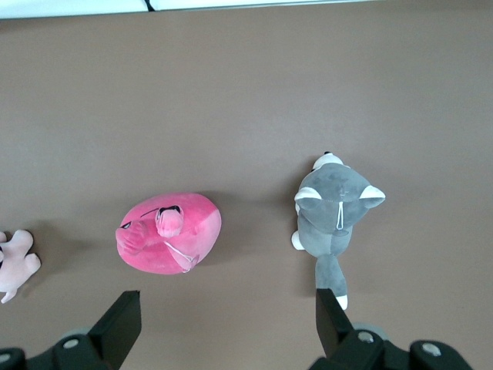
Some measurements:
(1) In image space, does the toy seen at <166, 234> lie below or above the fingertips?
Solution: Above
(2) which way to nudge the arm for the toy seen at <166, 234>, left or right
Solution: Left
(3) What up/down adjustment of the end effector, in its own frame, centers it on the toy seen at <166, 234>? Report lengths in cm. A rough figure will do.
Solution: 4 cm down
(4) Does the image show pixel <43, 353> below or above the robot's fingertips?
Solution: Below
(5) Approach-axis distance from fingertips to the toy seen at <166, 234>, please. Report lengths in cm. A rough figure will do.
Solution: Approx. 28 cm
